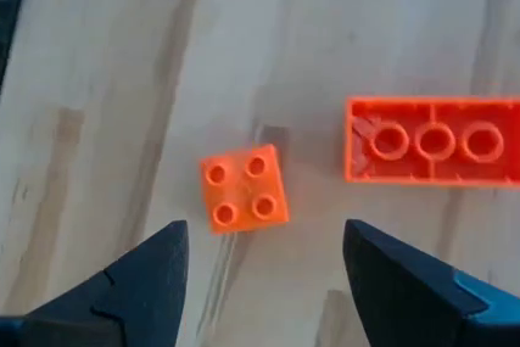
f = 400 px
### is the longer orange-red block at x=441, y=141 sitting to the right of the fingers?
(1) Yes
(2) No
1

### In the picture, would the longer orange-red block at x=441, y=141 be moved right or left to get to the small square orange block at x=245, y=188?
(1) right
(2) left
2

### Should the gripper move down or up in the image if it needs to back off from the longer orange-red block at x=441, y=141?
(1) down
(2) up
1

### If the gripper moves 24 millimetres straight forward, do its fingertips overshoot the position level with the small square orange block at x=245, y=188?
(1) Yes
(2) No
2

